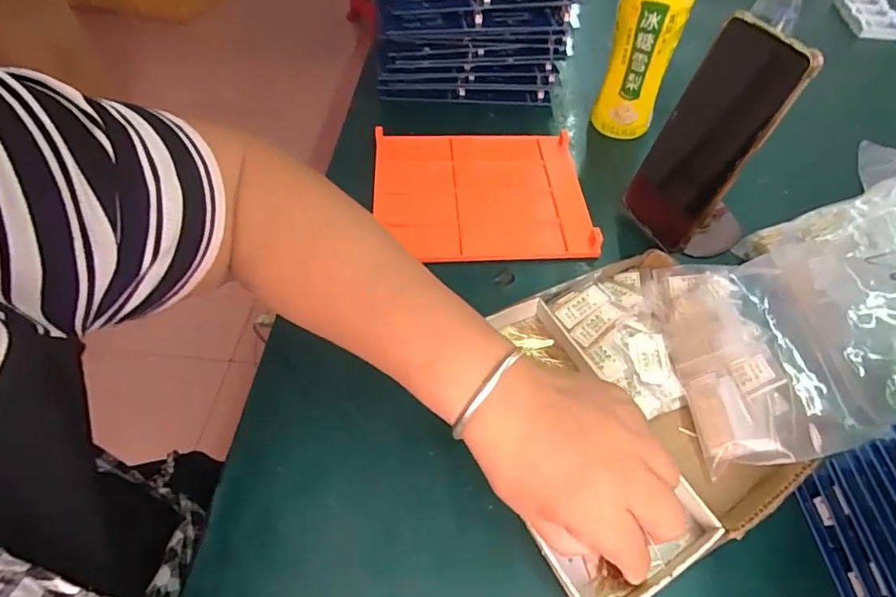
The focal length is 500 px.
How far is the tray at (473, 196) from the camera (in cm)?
47.3
